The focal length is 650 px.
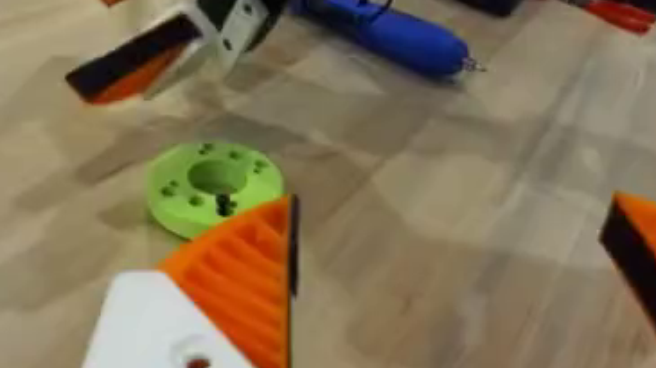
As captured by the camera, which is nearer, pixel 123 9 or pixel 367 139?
pixel 367 139

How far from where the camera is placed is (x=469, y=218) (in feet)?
1.54

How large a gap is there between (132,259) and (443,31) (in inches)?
14.82

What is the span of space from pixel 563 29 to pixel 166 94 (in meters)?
0.52

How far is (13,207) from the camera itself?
392mm

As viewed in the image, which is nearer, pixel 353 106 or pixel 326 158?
pixel 326 158

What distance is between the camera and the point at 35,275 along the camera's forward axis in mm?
353

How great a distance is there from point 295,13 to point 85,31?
221mm

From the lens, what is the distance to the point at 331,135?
0.52 m

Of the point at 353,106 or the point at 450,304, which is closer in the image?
the point at 450,304

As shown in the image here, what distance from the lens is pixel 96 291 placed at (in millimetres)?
352

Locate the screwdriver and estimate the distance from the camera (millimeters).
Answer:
[394,29], 628 millimeters

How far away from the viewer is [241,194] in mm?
408

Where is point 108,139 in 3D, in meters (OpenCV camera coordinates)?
(-0.157, -0.032, 0.464)

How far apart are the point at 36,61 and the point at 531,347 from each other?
0.43 meters

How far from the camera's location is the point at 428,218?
461mm

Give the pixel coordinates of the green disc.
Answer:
[214,189]

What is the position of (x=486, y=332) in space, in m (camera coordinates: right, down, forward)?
(0.092, 0.087, 0.384)

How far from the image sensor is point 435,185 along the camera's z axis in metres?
0.49
